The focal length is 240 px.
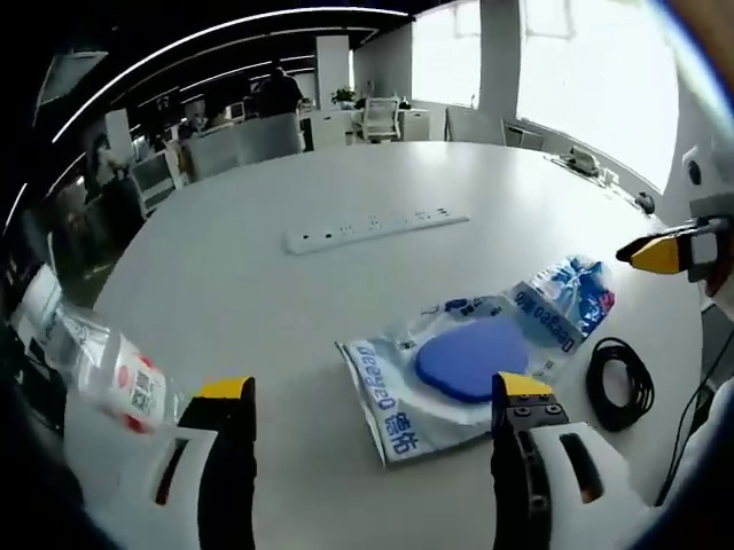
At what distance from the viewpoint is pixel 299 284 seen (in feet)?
0.879

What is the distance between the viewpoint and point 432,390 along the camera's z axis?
16.0 cm

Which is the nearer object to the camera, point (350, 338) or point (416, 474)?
point (416, 474)

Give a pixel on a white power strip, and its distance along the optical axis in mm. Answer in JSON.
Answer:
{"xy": [376, 230], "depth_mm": 350}

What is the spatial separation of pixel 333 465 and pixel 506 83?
10.378 feet

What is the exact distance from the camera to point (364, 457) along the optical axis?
0.445 feet

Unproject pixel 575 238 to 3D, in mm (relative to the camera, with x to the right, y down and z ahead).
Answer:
(395, -65, 352)

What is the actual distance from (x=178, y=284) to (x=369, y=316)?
281mm

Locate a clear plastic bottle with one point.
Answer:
(109, 368)

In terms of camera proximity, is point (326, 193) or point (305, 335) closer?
point (305, 335)

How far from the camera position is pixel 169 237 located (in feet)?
1.203

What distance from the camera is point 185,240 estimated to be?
355 mm

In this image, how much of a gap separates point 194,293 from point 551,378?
407 mm

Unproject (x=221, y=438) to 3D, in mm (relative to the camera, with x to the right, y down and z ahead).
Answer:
(-50, 55, 54)

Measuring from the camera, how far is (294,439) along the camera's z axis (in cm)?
14.3

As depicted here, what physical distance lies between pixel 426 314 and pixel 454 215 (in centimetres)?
22.4

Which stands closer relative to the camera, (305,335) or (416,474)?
(416,474)

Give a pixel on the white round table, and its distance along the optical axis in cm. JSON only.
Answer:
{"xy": [229, 275], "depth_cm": 28.0}

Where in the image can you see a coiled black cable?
[618, 384]

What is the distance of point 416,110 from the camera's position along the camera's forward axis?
2686 millimetres

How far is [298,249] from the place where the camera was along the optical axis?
1.044ft
